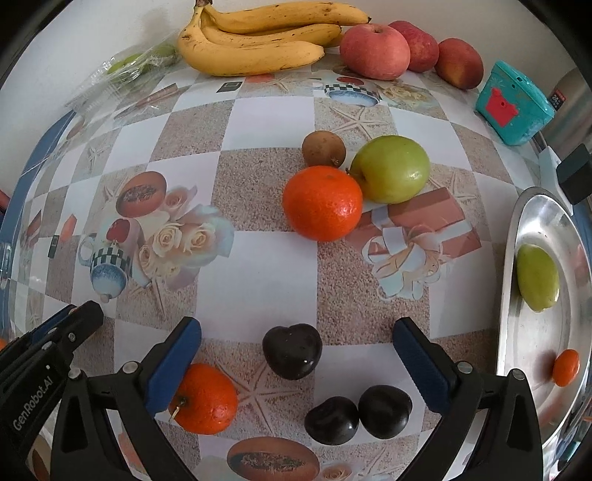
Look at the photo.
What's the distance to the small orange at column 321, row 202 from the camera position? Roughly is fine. I'd estimate 10 cm.
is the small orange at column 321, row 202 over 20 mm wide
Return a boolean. true
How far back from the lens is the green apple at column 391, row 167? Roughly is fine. The depth is 10 cm.
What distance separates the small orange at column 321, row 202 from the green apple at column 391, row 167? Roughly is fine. Approximately 4 cm.
